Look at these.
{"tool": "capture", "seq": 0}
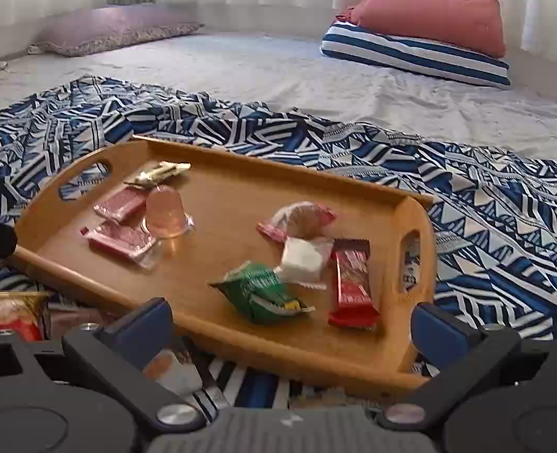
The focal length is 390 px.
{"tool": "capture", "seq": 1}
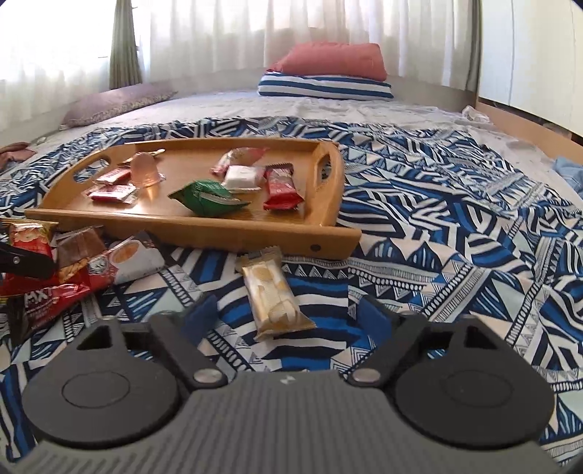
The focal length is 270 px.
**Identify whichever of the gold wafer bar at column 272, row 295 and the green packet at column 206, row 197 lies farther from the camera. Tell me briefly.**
I'd go with the green packet.

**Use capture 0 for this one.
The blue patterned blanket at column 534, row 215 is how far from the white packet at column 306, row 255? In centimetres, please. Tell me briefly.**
Looks like 32.5 cm.

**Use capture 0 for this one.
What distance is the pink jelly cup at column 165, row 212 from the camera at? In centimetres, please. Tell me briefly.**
It's roughly 35.0 cm from the lens.

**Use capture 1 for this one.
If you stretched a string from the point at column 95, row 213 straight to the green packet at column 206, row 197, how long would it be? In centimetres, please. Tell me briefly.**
My estimate is 11.3 cm.

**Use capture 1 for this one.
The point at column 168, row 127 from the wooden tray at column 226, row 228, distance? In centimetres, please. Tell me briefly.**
It comes to 51.2 cm.

